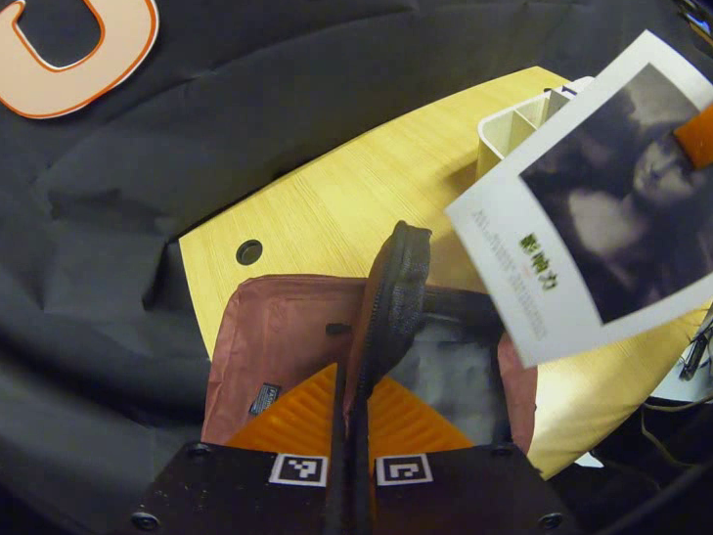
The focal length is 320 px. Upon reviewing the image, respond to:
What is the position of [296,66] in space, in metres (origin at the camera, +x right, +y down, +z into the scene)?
(-0.082, -0.324, 0.354)

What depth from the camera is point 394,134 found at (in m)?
0.61

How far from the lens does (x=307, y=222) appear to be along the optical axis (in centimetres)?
55.4

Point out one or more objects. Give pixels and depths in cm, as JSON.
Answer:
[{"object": "table", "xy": [341, 191], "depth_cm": 57.1}, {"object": "schoolbag", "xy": [283, 347], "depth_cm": 36.4}]

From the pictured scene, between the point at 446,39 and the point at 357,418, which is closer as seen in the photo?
the point at 357,418

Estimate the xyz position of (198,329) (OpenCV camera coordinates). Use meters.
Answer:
(-0.297, 0.138, 0.530)

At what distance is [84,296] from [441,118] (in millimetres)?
851

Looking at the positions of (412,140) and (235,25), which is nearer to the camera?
(235,25)

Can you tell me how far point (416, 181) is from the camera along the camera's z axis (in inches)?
21.63

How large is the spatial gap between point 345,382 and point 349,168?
0.54m

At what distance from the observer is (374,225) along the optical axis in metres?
0.53

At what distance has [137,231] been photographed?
19.64 inches

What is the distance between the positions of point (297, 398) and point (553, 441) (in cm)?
43.3

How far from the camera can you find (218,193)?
530 mm

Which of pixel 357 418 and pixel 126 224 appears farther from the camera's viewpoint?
pixel 126 224

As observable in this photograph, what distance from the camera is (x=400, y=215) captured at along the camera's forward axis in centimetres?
52.4

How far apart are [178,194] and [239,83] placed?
0.25 metres

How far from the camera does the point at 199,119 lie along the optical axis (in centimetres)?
36.2
